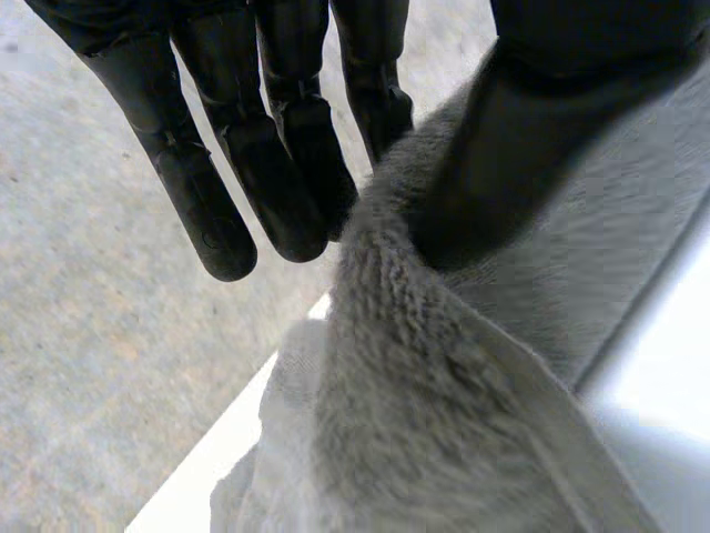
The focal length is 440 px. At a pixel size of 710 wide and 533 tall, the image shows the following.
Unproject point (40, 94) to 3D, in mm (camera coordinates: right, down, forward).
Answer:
(-383, -213, 523)

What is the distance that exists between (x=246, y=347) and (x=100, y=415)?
19.0cm

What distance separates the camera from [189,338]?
1.863 feet

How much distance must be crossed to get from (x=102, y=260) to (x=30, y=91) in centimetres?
21.8

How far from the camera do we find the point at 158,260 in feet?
1.837

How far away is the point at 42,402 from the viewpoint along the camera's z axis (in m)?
0.502

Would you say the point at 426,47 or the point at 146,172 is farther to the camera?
the point at 426,47

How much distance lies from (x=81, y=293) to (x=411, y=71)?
597mm

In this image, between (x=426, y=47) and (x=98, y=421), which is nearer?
(x=98, y=421)

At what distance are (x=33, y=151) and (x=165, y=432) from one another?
0.378 meters

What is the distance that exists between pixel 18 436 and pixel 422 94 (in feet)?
2.418

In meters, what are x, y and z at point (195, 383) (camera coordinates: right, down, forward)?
(-0.209, 0.148, 0.567)

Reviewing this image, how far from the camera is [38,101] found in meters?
0.522

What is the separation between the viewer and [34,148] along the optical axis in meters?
0.517

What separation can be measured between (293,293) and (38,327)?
309 mm

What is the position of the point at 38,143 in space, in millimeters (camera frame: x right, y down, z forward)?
(-382, -152, 518)

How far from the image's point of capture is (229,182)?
603 millimetres

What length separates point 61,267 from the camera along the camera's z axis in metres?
0.518

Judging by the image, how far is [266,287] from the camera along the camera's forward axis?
0.612 m

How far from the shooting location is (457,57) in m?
0.772
